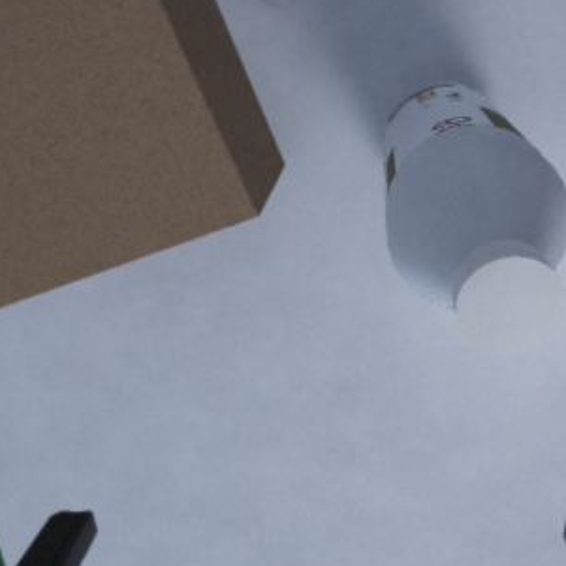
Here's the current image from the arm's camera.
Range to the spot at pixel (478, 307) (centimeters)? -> It's 17.1 centimeters away.
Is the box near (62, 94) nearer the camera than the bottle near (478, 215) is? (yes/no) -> No.
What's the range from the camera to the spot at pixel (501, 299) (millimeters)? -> Somewhere near 169 millimeters.
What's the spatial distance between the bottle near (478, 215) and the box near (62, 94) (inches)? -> Estimated: 7.1 inches.
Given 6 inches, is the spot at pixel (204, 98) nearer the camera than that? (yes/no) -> No.
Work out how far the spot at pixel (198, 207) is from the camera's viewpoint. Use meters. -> Somewhere near 0.293 meters.
